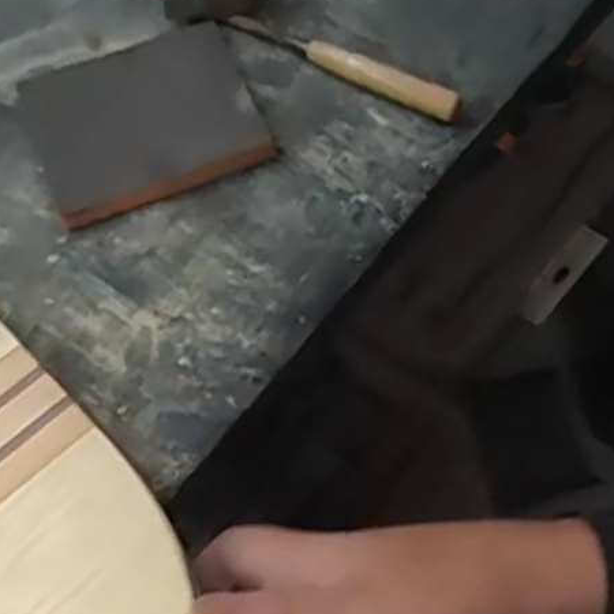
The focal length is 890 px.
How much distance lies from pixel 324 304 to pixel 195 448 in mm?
97

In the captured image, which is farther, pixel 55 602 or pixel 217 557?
pixel 217 557

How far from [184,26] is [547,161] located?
23.40 inches

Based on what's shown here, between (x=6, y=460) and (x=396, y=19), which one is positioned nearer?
(x=6, y=460)

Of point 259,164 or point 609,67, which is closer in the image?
point 259,164

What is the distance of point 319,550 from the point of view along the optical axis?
1.191 feet

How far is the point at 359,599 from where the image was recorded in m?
0.307

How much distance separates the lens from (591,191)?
1051 millimetres

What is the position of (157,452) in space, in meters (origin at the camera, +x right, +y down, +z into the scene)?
(-0.071, 0.069, 0.413)

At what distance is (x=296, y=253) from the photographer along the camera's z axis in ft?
1.520

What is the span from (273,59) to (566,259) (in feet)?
1.671

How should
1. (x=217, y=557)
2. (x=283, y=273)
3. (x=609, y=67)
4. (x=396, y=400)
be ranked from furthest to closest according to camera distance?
(x=609, y=67), (x=396, y=400), (x=283, y=273), (x=217, y=557)

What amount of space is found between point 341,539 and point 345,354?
0.459 metres

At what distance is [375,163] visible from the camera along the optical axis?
0.485 metres

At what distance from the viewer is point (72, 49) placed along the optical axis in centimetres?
53.5

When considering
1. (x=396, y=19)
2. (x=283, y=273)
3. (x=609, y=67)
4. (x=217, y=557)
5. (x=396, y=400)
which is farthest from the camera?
(x=609, y=67)

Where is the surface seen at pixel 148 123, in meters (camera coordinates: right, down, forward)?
(-0.085, -0.097, 0.482)

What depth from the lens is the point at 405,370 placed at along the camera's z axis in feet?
2.760

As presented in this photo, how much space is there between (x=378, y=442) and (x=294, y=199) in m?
0.381

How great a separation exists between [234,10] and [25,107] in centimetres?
13.2

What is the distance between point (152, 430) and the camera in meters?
0.418

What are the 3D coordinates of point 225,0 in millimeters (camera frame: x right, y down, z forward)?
(-47, -174, 526)

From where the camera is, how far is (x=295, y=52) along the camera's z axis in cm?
52.2
